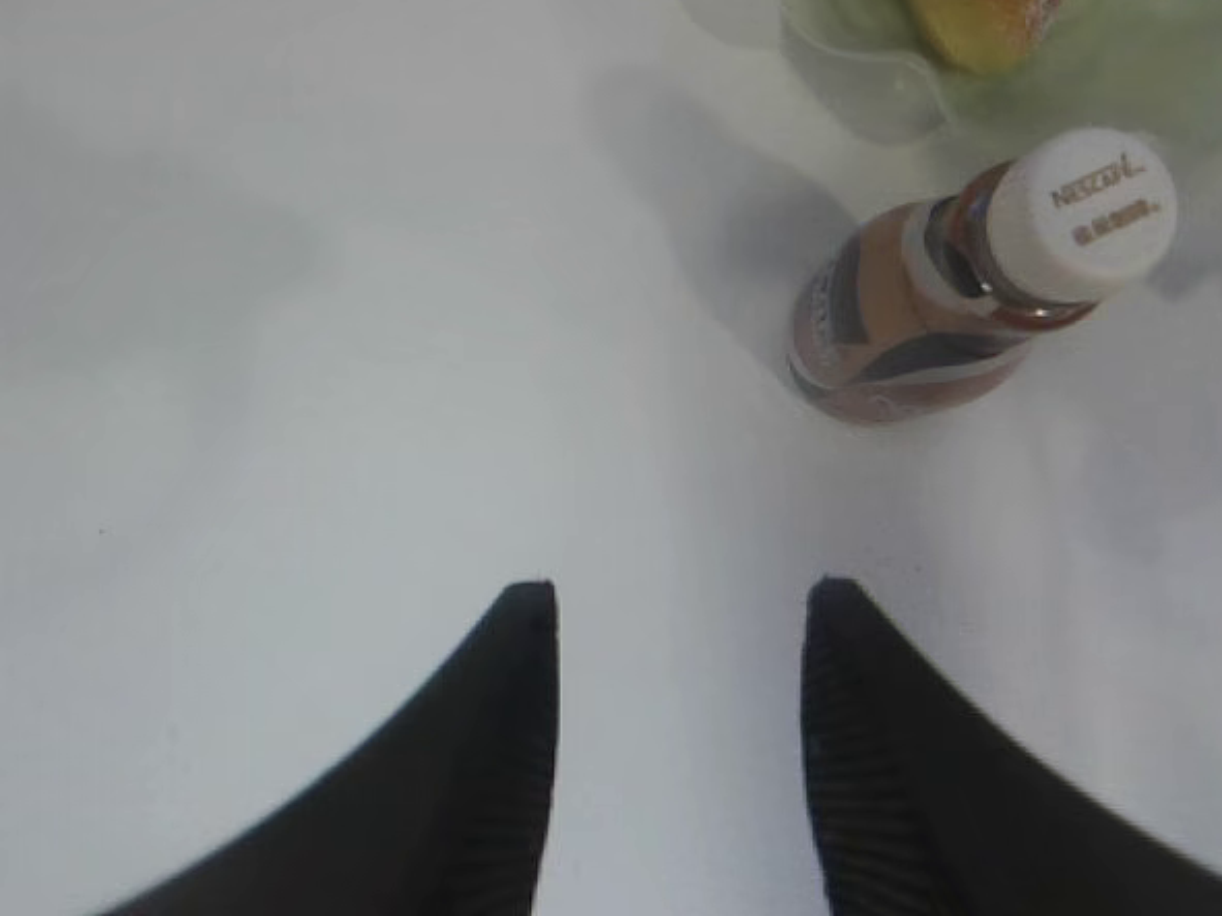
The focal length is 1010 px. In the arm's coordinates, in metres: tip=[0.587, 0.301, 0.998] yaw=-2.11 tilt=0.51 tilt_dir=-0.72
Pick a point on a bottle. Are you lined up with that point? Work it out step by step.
Bottle: at (925, 311)
Spot straight below the gripper: (603, 567)
Error right in the image ≈ 0.072 m
Error up in the image ≈ 0.066 m
Image right, in the arm's axes = (cos(yaw), sin(yaw)) = (cos(-2.11), sin(-2.11)) = (-0.513, -0.858)
Image up, in the arm's axes = (-sin(yaw), cos(yaw)) = (0.858, -0.513)
Move = error right × image right + error up × image up = 0.072 × (-0.513, -0.858) + 0.066 × (0.858, -0.513) = (0.020, -0.096) m
Target = tip + move = (0.587, 0.301) + (0.020, -0.096) = (0.607, 0.205) m
Length of the move = √(0.020² + (-0.096)²) = 0.098 m
Lined up (within 0.02 m)? 0.098 ≥ 0.02, so no
